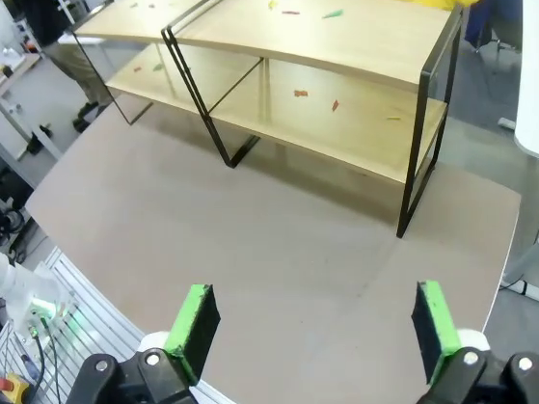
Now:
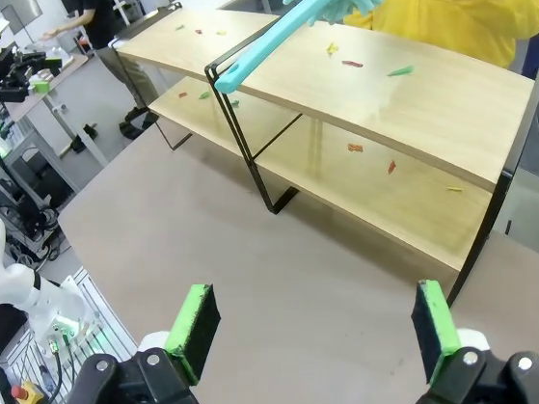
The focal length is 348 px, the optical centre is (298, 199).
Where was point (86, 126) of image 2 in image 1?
[41, 126]
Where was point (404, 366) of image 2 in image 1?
[370, 289]
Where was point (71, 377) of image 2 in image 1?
[54, 361]
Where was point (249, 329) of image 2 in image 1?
[219, 274]
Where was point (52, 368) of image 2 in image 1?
[34, 355]
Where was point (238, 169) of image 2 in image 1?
[194, 133]
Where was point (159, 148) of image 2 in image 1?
[117, 125]
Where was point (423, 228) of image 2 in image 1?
[368, 152]
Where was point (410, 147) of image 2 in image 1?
[343, 66]
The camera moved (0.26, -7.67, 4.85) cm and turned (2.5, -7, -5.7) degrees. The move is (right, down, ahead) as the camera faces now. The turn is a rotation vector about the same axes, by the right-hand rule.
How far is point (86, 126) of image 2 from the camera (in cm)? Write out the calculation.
Match in image 1: (41, 126)
Lens distortion: too large to triangulate
Estimated depth ≈ 273.6 cm
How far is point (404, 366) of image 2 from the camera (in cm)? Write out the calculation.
Match in image 1: (370, 289)
Lens distortion: too large to triangulate
Estimated depth ≈ 49.9 cm
